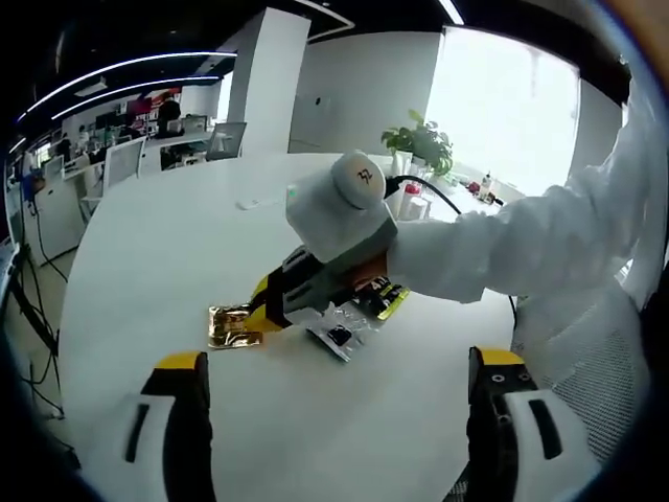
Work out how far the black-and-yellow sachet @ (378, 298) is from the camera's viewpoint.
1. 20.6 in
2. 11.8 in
2
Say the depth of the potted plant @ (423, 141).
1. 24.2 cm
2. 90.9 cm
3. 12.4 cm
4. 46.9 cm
2
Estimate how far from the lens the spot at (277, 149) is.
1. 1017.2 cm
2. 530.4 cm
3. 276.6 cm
3
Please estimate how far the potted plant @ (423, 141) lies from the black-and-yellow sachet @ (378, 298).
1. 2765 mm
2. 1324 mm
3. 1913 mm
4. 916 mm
4
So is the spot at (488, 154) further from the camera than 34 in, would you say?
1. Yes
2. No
1
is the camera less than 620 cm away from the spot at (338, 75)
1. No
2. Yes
2
